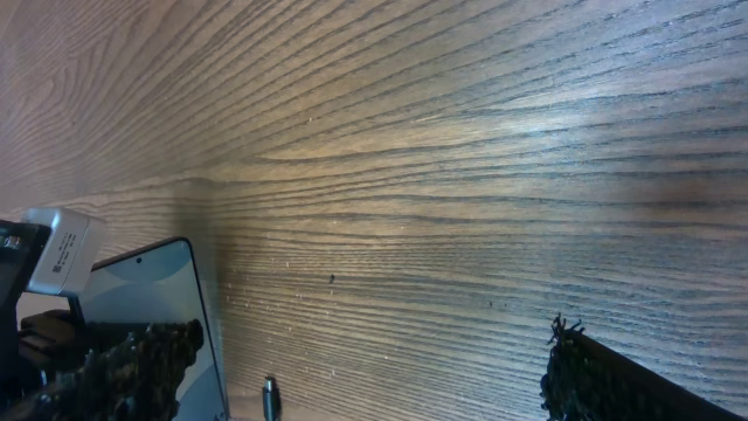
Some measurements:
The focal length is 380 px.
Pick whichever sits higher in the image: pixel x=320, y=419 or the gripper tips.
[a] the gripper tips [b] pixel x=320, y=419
a

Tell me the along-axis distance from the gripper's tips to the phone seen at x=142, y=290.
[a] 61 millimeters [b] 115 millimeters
b

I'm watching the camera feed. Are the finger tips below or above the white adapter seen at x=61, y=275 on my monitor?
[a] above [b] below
b

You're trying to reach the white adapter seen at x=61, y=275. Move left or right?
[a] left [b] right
a

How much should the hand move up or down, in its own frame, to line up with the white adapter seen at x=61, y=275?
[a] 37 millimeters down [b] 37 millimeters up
a

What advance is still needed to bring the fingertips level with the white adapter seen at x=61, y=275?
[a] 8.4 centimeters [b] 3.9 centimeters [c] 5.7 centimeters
a

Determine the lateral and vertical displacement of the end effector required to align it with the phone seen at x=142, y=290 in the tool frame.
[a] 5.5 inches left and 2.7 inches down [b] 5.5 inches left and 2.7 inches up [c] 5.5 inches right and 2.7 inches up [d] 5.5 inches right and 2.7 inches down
a

